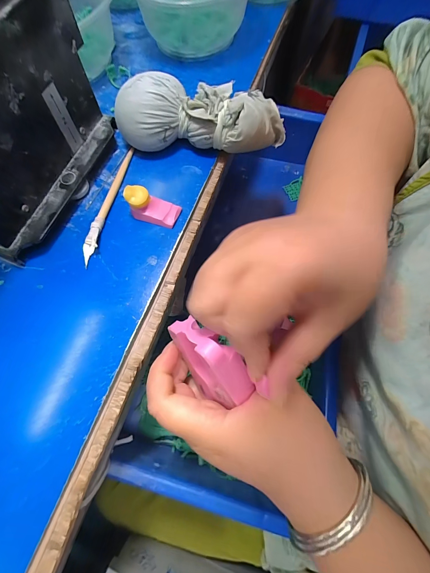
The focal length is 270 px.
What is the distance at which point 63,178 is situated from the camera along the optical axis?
0.215 m

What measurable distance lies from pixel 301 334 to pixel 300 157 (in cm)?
34.0

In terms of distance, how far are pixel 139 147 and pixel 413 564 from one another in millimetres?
336

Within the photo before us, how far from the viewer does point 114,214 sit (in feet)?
0.731

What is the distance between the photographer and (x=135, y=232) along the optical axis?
21.7cm

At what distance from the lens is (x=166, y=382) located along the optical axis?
0.538 ft

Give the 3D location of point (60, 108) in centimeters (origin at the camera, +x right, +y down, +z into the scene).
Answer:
(-11.8, -13.5, 19.4)

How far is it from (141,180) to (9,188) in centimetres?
9.9

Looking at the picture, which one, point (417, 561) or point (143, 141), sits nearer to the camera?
point (417, 561)

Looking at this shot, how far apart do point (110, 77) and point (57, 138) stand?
0.125 m

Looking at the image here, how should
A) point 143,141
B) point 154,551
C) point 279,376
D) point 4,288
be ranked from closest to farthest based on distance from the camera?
1. point 279,376
2. point 4,288
3. point 143,141
4. point 154,551

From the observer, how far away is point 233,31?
284 millimetres

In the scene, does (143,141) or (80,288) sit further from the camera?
(143,141)

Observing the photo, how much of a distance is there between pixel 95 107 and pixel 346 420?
0.359 metres

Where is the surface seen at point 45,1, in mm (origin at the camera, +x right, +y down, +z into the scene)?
(-105, -175, 154)

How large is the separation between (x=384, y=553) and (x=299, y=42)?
0.796 metres

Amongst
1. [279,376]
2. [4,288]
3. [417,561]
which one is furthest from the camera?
[4,288]

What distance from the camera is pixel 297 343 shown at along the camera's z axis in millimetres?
139

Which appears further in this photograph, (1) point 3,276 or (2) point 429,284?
(1) point 3,276

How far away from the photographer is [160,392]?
15.8cm

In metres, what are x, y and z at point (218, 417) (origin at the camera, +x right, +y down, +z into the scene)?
(0.001, 0.072, 0.151)

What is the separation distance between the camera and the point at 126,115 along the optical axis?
0.212m

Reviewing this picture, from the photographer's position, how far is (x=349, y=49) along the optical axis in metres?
0.579
